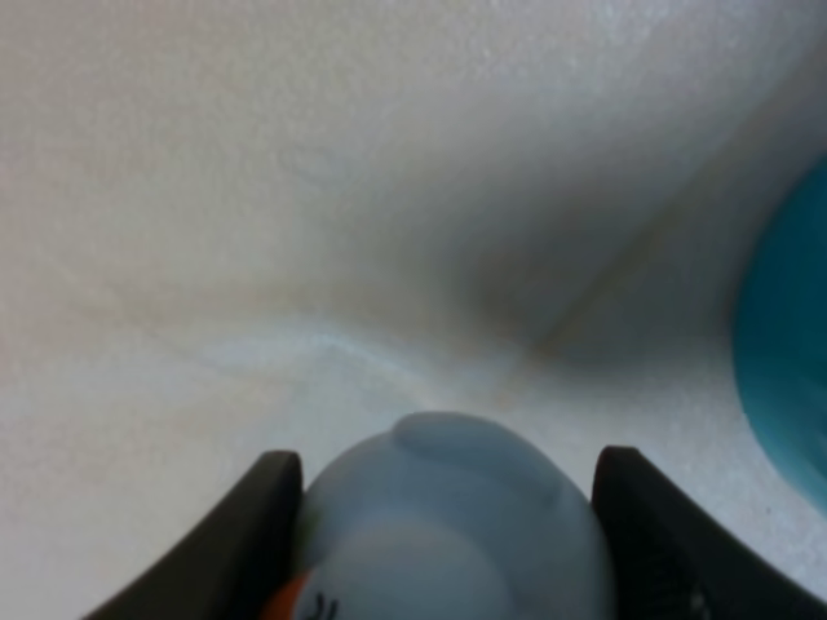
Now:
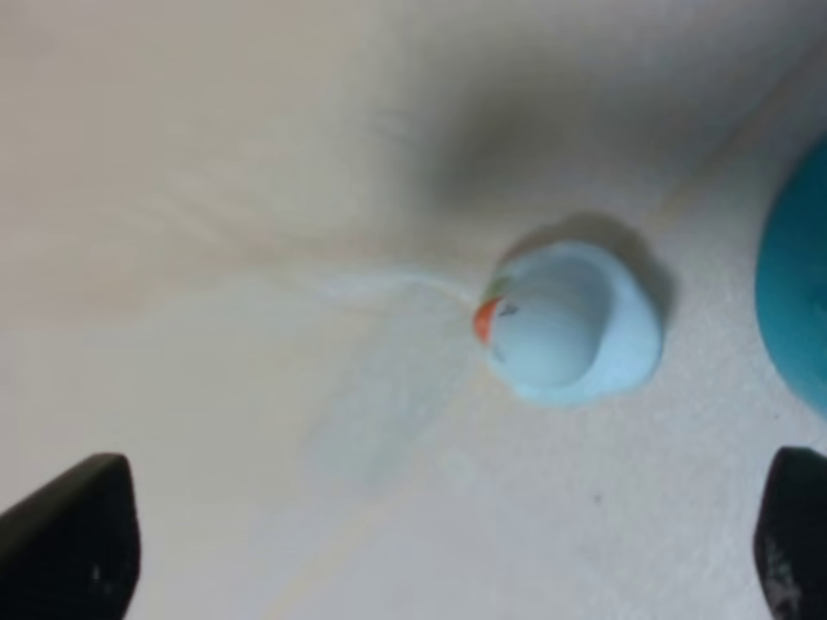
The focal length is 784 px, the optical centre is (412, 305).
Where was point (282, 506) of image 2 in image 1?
hidden
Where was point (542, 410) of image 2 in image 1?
hidden
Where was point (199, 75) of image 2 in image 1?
[98, 101]
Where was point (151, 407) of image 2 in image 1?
[42, 483]
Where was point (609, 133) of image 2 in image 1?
[564, 168]
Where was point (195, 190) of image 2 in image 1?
[93, 231]
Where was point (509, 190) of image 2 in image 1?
[453, 232]
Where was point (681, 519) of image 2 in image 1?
out of view
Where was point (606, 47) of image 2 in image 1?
[558, 71]
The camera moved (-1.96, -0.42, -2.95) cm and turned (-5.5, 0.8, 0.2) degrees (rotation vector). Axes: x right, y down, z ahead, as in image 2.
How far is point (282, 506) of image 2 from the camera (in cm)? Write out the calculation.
Same point in image 1: hidden, so can't triangulate
Estimated depth: about 24.4 cm
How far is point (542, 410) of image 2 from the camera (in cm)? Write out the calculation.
Same point in image 1: hidden, so can't triangulate
Estimated depth: about 23.7 cm
